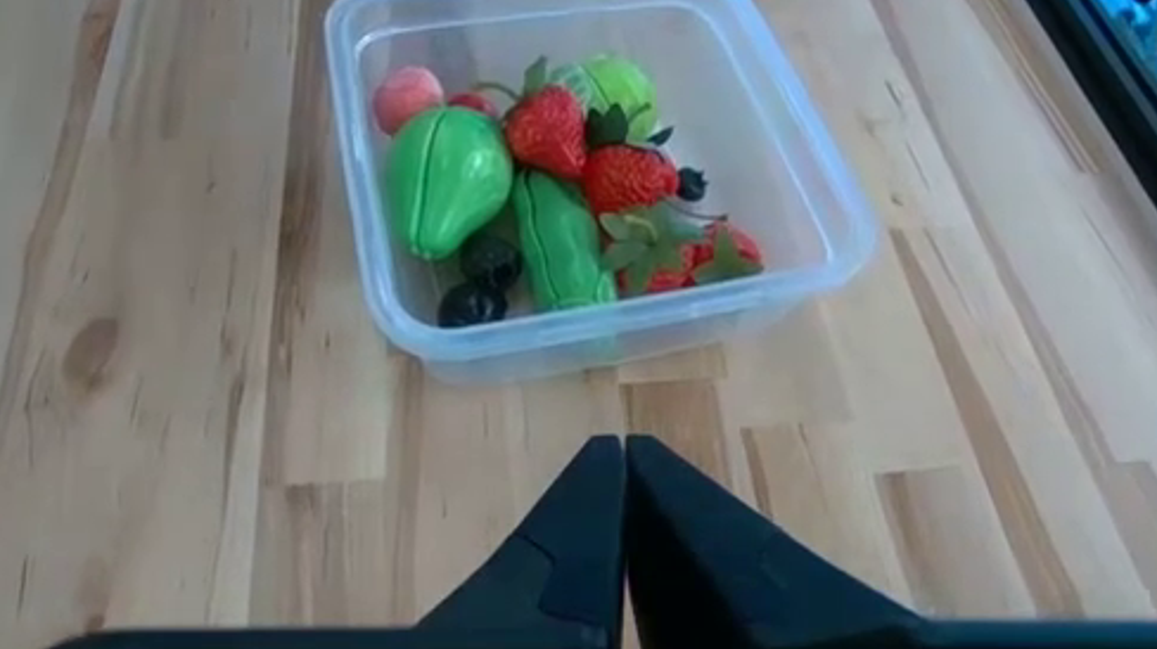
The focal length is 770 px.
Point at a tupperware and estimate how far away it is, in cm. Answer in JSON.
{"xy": [655, 10], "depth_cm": 33.7}
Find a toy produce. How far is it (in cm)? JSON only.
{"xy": [451, 159], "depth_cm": 29.3}
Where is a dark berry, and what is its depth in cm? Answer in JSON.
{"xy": [472, 306], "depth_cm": 30.0}
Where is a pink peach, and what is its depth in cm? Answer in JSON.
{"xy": [408, 93], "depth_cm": 31.1}
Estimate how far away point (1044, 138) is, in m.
0.391
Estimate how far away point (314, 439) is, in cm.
27.9
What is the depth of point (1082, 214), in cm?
36.7
